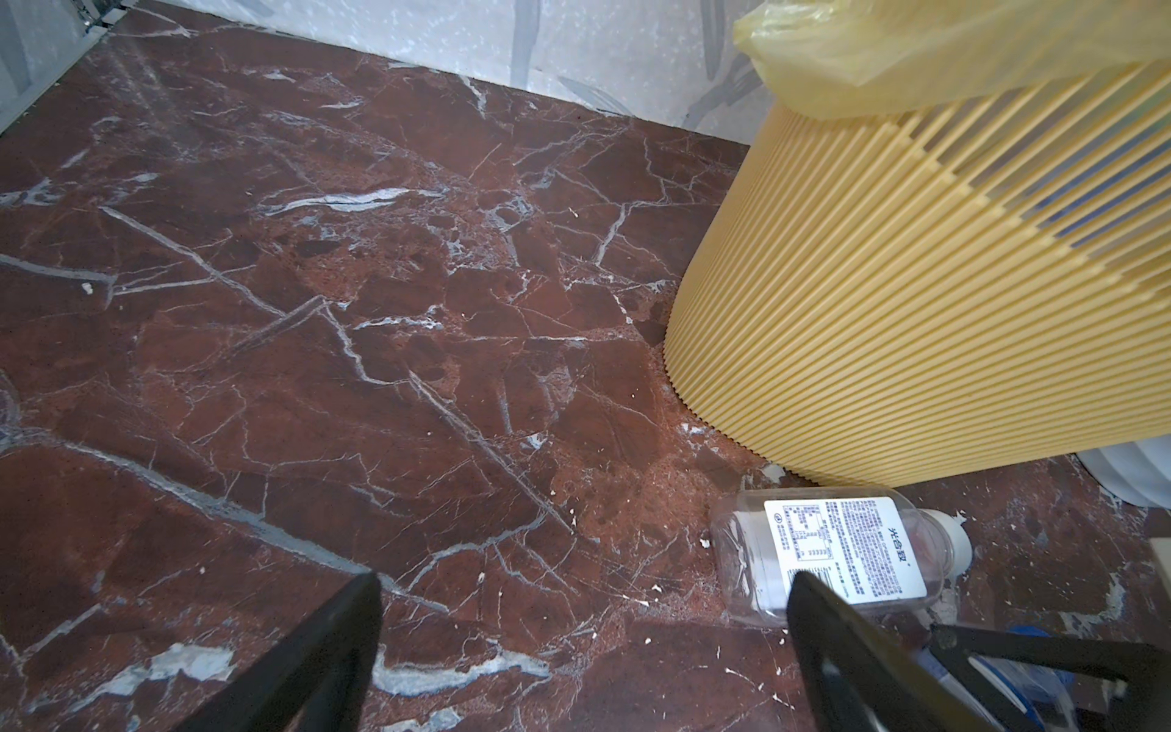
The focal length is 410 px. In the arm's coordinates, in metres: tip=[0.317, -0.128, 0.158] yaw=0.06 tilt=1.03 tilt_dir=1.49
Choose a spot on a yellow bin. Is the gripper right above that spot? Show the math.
Yellow bin: pixel (921, 316)
Going straight down, the gripper lands at: (512, 619)
Gap right in the picture ≈ 0.135 m
Gap up in the picture ≈ 0.092 m
Picture right, in the arm's axes = (cos(yaw), sin(yaw)) = (cos(0.06), sin(0.06)) = (0.998, 0.060)
Picture up, in the arm's axes = (-sin(yaw), cos(yaw)) = (-0.060, 0.998)
Move = gap right × picture right + gap up × picture up = 0.135 × (0.998, 0.060) + 0.092 × (-0.060, 0.998) = (0.129, 0.100) m
Goal = tip + move = (0.317, -0.128) + (0.129, 0.100) = (0.446, -0.028) m
Length of the move = √(0.129² + 0.100²) = 0.163 m
Lined up (within 0.02 m)? 0.163 ≥ 0.02, so no
